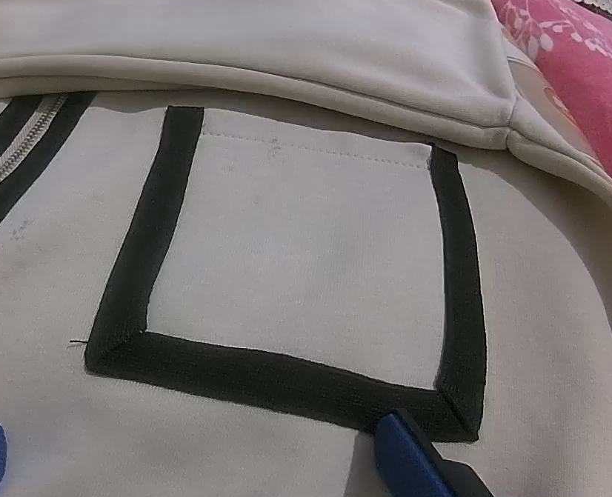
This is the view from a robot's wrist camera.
1. in the picture how much farther away the point at 411,127 is than the point at 118,256
[a] 20 millimetres [b] 35 millimetres [c] 60 millimetres [d] 103 millimetres
[c] 60 millimetres
2. Estimate depth: the point at 130,66.
[a] 172 millimetres [b] 106 millimetres
[a] 172 millimetres
3. Give an estimate of the distance between the point at 118,256 and the point at 275,307.
[a] 49 millimetres [b] 73 millimetres
[a] 49 millimetres
4. Along the viewing direction, how far away is the point at 141,203?
[a] 291 millimetres [b] 145 millimetres
[b] 145 millimetres
